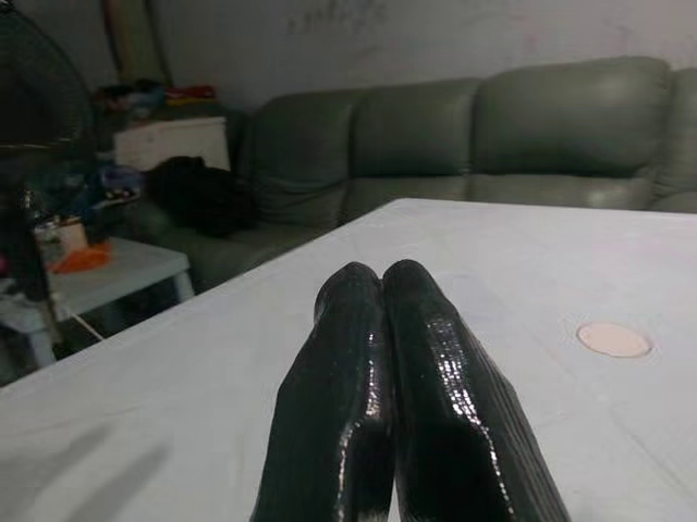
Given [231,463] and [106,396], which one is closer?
[231,463]

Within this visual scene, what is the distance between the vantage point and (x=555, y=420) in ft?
0.849

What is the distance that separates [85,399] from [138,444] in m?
0.077

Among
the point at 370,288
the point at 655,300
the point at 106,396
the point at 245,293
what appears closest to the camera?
the point at 370,288

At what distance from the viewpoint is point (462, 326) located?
7.0 cm

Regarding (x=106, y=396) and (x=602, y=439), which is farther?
(x=106, y=396)

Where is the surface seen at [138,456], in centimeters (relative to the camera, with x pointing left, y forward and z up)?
(12.0, 25.4, -11.6)

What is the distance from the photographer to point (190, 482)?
9.18 inches

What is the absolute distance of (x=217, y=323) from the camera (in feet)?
1.341

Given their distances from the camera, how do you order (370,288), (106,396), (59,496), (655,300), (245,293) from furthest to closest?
1. (245,293)
2. (655,300)
3. (106,396)
4. (59,496)
5. (370,288)

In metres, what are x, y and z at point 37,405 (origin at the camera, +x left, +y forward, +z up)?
(0.216, 0.308, -0.105)

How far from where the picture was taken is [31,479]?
9.64 inches

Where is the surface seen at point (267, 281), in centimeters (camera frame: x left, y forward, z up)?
(9.0, 49.9, -2.9)

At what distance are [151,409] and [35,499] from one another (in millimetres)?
75

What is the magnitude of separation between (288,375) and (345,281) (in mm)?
24

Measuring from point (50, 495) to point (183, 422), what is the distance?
0.239 feet

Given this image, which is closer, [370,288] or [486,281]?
[370,288]

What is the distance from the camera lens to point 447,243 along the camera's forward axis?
582 mm

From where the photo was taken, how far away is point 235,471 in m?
0.238

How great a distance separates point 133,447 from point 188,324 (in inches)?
6.25

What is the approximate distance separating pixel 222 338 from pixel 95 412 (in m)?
0.110

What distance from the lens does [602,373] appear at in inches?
11.66

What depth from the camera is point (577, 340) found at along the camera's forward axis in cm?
33.7
